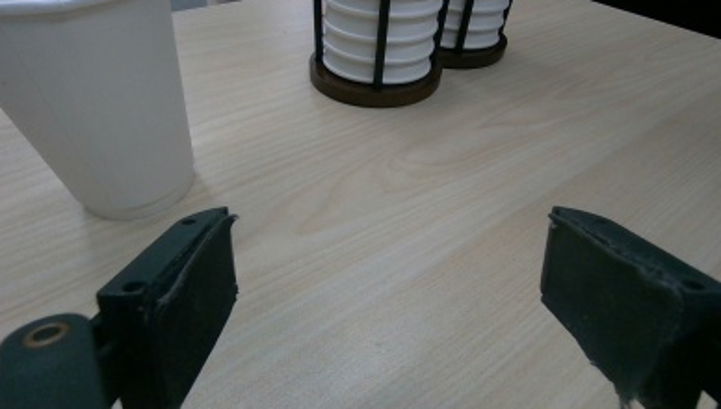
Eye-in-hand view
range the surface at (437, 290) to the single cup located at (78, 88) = 164 millimetres.
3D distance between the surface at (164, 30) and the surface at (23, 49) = 50 millimetres.
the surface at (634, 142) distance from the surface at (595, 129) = 26 millimetres.
